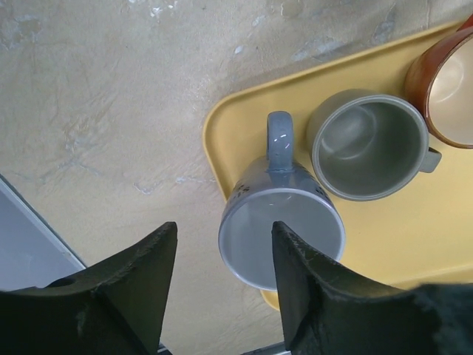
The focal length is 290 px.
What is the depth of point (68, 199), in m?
0.263
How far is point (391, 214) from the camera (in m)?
0.245
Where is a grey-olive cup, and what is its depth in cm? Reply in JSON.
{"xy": [367, 144], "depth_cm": 21.2}
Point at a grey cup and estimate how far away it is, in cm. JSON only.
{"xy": [250, 231], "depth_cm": 16.2}
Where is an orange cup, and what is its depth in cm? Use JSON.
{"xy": [447, 89], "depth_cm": 19.5}
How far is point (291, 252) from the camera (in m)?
0.101
